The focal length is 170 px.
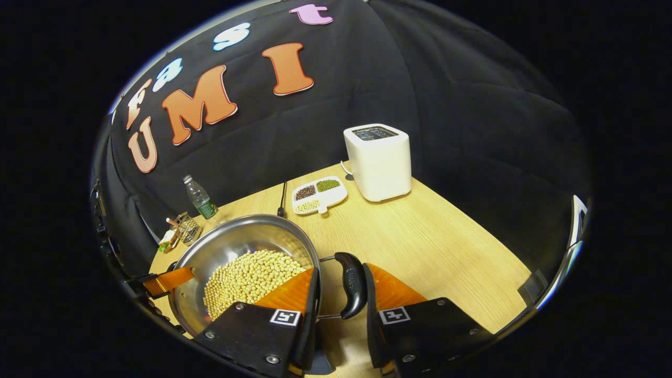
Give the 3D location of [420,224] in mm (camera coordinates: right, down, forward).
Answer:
(167, 79, 295)

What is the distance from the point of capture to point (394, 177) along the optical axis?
13.74 inches

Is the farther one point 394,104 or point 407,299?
point 394,104

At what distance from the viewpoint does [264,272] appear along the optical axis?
200mm

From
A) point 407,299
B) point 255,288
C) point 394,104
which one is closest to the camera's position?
point 407,299

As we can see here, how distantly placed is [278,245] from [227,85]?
0.698 metres

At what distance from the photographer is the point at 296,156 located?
67.7cm

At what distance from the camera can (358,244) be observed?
29.6 cm

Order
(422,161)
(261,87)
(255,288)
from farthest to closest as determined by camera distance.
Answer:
(422,161) → (261,87) → (255,288)

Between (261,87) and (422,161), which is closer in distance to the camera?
(261,87)

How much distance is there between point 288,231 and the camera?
20.0 cm

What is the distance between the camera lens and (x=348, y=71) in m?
0.542

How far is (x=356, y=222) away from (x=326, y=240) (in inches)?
3.03

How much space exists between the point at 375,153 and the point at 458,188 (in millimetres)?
625

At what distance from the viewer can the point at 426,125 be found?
661 mm

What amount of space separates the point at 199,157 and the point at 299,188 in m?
0.502

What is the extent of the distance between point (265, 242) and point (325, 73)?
27.39 inches

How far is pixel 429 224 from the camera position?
289 millimetres

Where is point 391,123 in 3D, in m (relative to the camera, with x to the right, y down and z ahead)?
(0.257, -0.348, 0.705)

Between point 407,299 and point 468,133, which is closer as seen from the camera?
point 407,299

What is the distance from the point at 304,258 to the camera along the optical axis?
0.195 meters

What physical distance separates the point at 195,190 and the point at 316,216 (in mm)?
396

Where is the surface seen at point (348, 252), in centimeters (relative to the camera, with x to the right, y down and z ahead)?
(2.4, 13.1, 28.6)
